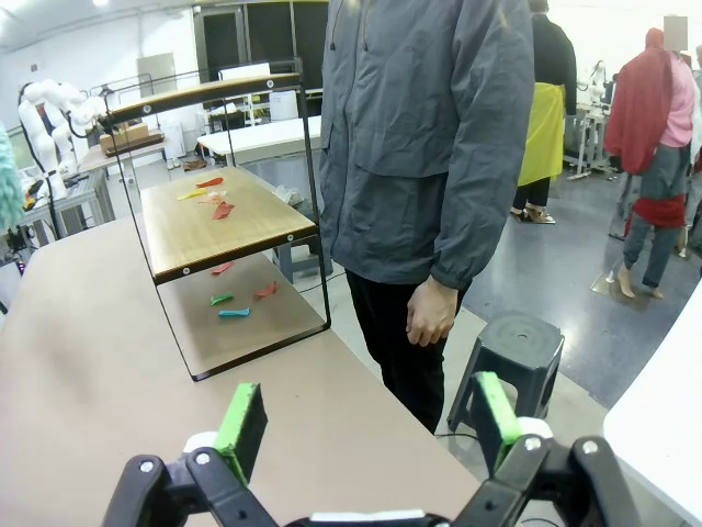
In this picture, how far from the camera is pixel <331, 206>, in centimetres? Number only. 75.4
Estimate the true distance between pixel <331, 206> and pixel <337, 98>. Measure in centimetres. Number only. 20.8
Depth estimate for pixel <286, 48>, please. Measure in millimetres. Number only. 6517
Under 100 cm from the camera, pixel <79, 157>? nope
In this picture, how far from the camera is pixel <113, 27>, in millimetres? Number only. 4233
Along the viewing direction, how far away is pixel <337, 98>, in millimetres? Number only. 659
